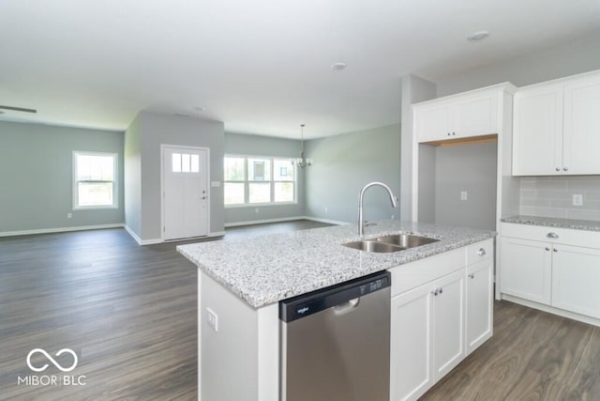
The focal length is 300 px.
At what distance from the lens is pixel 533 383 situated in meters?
1.86

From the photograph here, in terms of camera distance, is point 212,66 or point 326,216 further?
point 326,216

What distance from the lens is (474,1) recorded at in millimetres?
2279

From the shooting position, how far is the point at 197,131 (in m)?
6.58

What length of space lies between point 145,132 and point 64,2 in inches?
149

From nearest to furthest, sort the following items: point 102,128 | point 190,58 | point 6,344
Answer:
point 6,344 → point 190,58 → point 102,128

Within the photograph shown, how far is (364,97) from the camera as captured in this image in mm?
4836

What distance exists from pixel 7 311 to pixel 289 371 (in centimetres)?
334

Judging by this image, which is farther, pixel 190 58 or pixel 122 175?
pixel 122 175

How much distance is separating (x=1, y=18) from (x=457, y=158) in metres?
4.86

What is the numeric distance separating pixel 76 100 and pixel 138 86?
1.51m

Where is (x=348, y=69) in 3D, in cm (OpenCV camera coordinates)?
(60, -161, 367)

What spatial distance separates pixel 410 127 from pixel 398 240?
1.98 m

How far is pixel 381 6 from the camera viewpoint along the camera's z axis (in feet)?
7.67

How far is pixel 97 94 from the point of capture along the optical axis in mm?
4621

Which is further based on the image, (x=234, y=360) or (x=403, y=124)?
(x=403, y=124)

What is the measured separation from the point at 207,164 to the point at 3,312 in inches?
173

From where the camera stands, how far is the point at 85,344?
232cm

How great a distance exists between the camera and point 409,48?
3.06 meters

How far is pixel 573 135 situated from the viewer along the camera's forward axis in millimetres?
2787

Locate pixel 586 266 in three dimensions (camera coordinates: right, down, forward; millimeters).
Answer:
(2467, 565, 2561)

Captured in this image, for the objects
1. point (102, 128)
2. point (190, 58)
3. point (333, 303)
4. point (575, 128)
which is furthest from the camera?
point (102, 128)

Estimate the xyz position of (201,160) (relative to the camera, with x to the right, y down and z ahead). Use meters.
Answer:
(-2.23, -0.91, 6.69)
